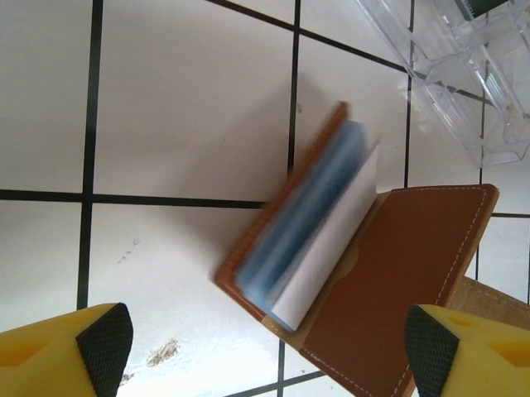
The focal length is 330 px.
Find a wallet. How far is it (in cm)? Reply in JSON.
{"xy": [407, 256], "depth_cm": 14.8}
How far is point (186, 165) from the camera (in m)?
0.154
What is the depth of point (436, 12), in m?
0.236
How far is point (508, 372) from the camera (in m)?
0.058
